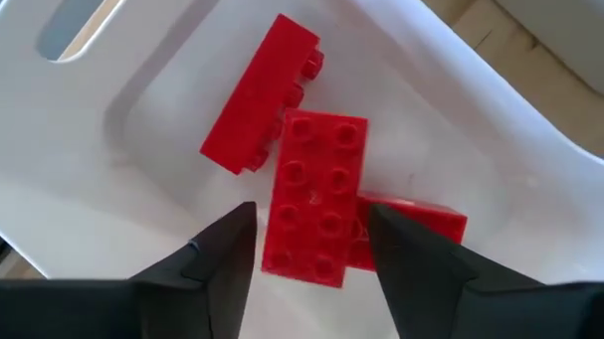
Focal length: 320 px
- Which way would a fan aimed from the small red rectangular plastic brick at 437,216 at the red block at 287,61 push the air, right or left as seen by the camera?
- Left.
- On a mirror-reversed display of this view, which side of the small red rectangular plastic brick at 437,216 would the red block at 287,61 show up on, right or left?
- Right.
